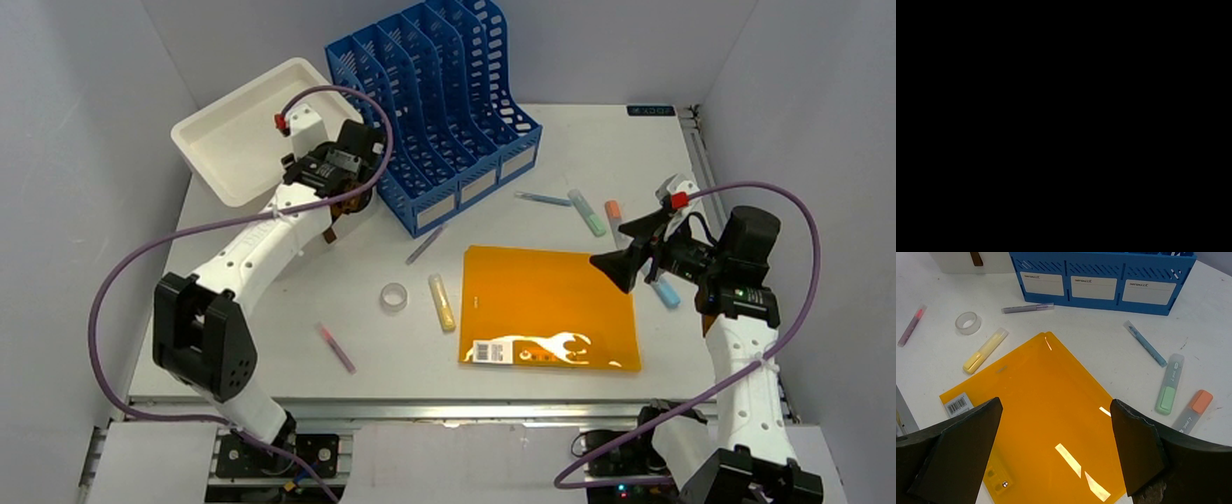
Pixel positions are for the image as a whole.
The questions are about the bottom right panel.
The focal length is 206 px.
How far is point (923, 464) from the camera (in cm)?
6.9
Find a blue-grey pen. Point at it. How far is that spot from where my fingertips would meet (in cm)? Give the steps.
Where the fingertips would meet: pixel (1055, 403), depth ~ 14.9 cm
Blue-grey pen: pixel (1146, 344), depth ~ 39.3 cm
Forward = object depth - fingertip depth = 39.3 - 14.9 = 24.4 cm
Right of the fingertips ~ 16.5 cm
Down from the fingertips ~ -8.8 cm
Total distance = sqrt(forward**2 + right**2 + down**2) = sqrt(24.4**2 + 16.5**2 + (-8.8)**2) = 30.7 cm
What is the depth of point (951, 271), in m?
0.55
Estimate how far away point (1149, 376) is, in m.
0.37
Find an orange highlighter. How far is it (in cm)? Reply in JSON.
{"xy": [1193, 410], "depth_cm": 32.5}
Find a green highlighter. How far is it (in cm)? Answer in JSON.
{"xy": [1169, 383], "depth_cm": 34.8}
